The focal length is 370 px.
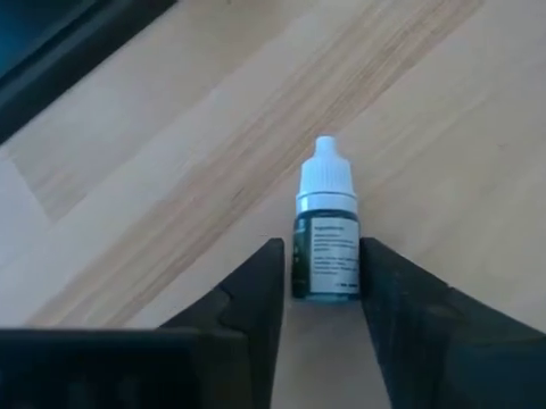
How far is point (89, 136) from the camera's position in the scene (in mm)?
134

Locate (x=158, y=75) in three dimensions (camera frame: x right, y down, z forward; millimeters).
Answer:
(-42, -48, 137)

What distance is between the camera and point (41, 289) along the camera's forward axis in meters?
0.120

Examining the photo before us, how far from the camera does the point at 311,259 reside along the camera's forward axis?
0.305ft

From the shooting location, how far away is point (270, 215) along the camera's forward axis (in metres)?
0.114

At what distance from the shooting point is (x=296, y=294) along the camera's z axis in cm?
9.4

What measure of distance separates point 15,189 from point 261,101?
9.2cm

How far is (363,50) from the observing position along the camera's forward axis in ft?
0.414

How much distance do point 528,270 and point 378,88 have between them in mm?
71

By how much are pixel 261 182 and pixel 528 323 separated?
3.31 inches

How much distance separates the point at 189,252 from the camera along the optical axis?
0.378 ft

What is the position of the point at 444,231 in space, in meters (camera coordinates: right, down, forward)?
(0.049, 0.008, 0.104)

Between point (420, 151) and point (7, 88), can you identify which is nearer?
point (420, 151)

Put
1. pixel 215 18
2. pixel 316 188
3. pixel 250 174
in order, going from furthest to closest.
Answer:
pixel 215 18 > pixel 250 174 > pixel 316 188

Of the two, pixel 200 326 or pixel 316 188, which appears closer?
pixel 200 326

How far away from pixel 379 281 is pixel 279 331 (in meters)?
0.030

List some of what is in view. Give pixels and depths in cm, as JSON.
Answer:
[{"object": "food coloring bottle", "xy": [325, 243], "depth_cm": 9.3}, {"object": "table", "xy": [469, 135], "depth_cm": 11.1}]

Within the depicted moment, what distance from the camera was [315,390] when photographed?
0.098 m
